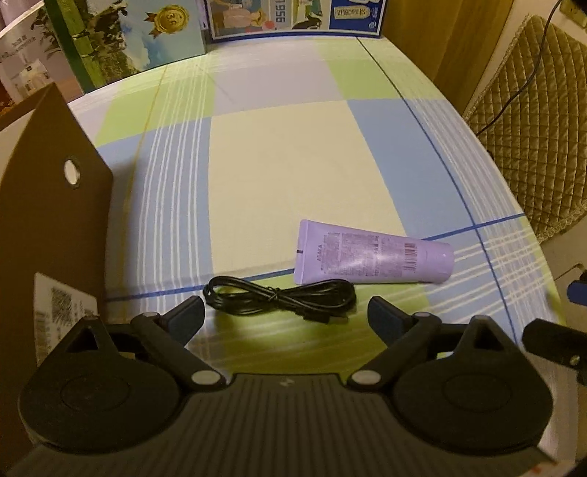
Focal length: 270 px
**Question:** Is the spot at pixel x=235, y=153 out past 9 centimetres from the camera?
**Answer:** Yes

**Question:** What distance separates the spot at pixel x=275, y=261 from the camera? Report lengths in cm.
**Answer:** 18.8 centimetres

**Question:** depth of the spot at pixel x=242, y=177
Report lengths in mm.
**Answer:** 219 millimetres

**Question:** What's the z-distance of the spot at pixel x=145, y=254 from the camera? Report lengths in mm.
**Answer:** 188 millimetres

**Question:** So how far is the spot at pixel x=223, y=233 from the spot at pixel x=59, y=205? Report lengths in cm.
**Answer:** 12.1 centimetres

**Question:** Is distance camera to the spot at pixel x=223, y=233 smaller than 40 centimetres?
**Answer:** Yes

